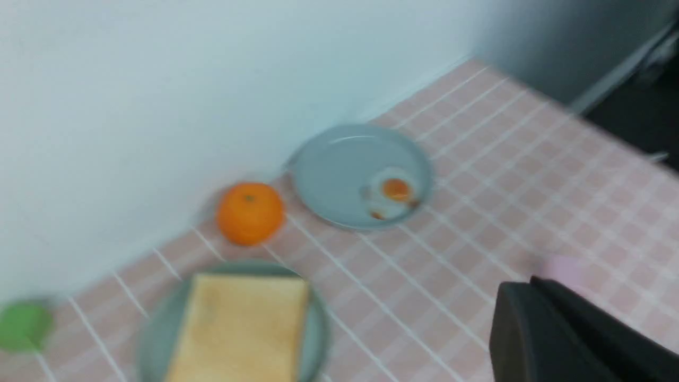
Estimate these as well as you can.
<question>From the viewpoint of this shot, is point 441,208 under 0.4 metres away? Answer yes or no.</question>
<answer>no</answer>
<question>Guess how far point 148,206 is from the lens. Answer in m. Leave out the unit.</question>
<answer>0.533</answer>
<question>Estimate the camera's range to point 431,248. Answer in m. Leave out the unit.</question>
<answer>0.594</answer>
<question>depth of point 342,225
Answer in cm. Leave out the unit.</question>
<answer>59.7</answer>
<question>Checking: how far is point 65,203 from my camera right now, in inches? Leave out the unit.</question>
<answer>17.9</answer>
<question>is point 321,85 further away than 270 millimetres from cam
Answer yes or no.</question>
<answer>yes</answer>
